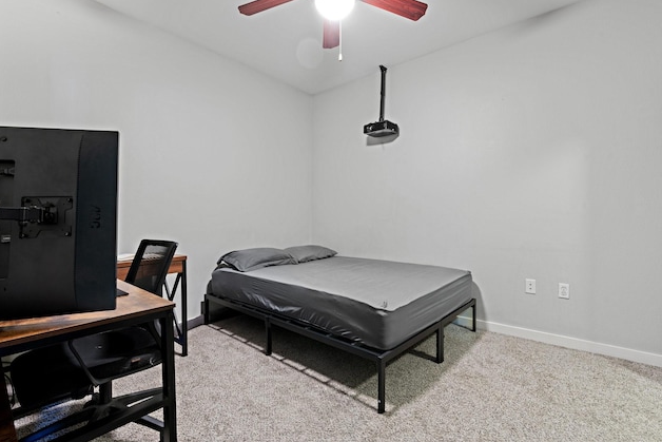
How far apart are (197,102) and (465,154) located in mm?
2661

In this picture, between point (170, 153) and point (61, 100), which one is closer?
point (61, 100)

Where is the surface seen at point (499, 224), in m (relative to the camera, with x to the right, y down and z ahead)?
(1.54, 0.03, 2.96)

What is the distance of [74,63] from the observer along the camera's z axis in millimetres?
2441

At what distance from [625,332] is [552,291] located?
0.51 m

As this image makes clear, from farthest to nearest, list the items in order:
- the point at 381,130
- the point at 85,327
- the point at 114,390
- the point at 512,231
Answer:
the point at 381,130
the point at 512,231
the point at 114,390
the point at 85,327

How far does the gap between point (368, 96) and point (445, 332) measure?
107 inches

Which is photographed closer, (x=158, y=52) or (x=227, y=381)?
(x=227, y=381)

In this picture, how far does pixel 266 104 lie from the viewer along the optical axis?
384cm

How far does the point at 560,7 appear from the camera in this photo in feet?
8.62

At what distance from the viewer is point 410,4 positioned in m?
2.00

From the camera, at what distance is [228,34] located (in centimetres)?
298

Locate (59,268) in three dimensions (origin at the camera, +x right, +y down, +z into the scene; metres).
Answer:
(-0.76, 0.13, 0.92)

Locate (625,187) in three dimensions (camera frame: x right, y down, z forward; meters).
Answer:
(2.18, -0.25, 2.39)

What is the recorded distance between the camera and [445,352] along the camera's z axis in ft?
8.32

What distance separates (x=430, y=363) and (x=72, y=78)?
3.38 meters

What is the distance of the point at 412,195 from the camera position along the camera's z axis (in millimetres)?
3501

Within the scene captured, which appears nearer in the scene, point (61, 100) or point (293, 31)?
point (61, 100)

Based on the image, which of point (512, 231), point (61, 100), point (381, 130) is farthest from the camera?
point (381, 130)

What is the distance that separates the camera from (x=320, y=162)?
14.3ft

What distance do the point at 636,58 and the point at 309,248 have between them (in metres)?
3.22

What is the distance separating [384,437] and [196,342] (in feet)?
6.04

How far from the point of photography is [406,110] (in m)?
3.54
